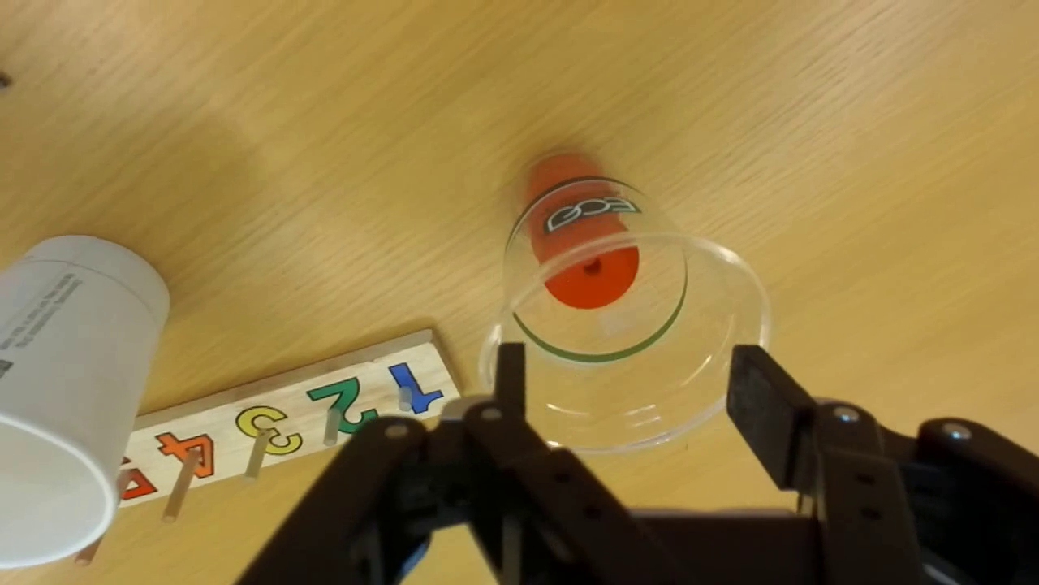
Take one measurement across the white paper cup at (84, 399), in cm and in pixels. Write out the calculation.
True size: about 12.3 cm
Edge pixels: (84, 236), (84, 547)
Size in the image = 547 - 236 = 311 px
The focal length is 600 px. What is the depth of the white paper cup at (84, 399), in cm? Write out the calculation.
Depth = focal length * true size / size in the image = 600 * 12.3 / 311 = 23.7 cm
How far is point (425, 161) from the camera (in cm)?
25.8
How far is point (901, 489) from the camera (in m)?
0.09
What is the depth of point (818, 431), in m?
0.12
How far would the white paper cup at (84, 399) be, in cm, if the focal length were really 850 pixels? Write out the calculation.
Depth = focal length * true size / size in the image = 850 * 12.3 / 311 = 33.6 cm
